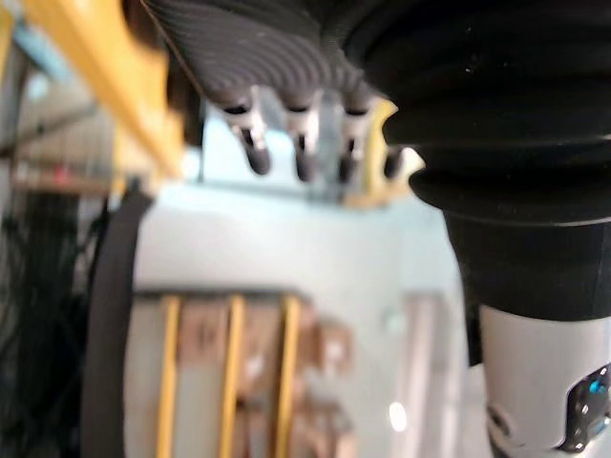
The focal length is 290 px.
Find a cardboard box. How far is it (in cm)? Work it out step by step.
Position in the image: (204, 319)
Opposite edges: (203, 301), (203, 364)
Span in the image = 364 - 301 = 63 px
Real span: about 25.9 cm
Depth = focal length * real span / span in the image = 290 * 25.9 / 63 = 119.2 cm
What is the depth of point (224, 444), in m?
1.212
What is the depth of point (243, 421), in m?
1.253
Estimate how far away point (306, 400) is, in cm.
143.2
